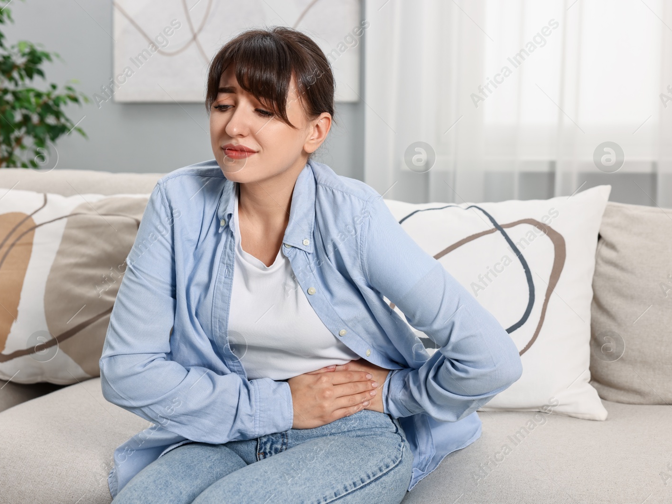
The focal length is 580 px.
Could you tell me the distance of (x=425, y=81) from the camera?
2065 millimetres

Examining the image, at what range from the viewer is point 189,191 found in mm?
977

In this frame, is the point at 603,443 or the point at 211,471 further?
the point at 603,443

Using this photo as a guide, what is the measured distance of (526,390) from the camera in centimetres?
117

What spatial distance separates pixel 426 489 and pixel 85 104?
2267 millimetres

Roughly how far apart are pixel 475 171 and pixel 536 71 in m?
0.38

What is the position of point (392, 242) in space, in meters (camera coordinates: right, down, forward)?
(0.08, -0.02, 0.87)

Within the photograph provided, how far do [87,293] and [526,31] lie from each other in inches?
62.6

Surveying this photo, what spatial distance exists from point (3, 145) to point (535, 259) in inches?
96.1

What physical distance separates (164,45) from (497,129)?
4.53 feet

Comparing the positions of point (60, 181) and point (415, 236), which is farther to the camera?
point (60, 181)

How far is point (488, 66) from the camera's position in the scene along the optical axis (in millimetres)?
1998

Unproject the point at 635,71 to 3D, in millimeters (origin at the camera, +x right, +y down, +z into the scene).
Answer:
(949, -572, 1844)

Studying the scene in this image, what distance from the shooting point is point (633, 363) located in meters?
1.22

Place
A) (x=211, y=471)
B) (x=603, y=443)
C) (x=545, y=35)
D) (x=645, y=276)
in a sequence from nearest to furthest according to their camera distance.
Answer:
(x=211, y=471) → (x=603, y=443) → (x=645, y=276) → (x=545, y=35)

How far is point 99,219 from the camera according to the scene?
1415 mm

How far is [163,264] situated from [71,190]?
0.81 metres

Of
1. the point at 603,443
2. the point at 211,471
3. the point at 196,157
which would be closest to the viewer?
the point at 211,471

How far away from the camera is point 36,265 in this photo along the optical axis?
54.2 inches

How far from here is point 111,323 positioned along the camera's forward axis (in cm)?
91

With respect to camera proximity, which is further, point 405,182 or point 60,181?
point 405,182

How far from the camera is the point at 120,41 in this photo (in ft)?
7.90

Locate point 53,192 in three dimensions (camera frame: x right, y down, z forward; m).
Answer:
(-0.77, -0.16, 1.56)
